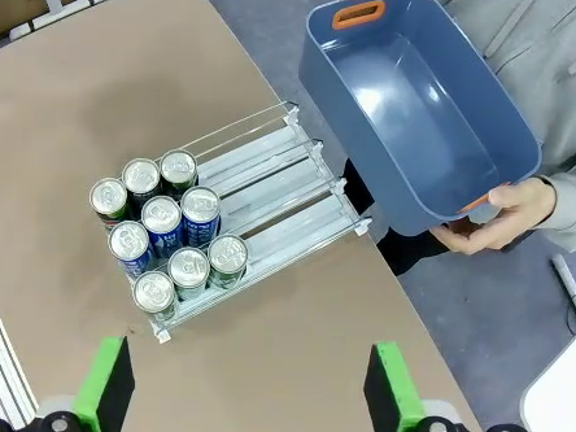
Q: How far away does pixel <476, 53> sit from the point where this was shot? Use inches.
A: Roughly 20 in.
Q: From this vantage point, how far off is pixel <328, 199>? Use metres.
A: Roughly 0.77 m.
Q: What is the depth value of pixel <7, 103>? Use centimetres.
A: Roughly 74 cm.
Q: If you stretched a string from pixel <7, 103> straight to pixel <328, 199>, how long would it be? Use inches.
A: Roughly 24 in.
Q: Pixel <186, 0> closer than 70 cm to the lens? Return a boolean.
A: False
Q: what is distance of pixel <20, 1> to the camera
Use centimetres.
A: Roughly 163 cm.
